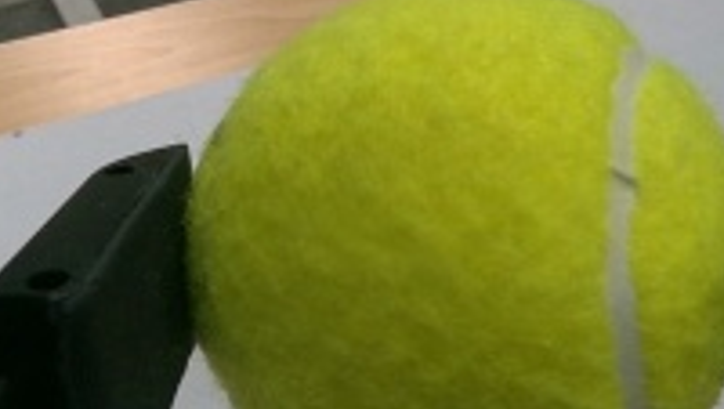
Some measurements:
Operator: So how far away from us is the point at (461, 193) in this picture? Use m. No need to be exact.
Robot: 0.06 metres
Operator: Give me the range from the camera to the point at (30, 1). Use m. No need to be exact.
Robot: 1.66 metres
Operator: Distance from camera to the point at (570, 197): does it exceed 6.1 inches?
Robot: No
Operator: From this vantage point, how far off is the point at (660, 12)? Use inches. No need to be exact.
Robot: 18 inches
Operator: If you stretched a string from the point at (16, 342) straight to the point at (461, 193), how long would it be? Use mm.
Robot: 42 millimetres
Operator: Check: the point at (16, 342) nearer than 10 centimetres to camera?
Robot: Yes
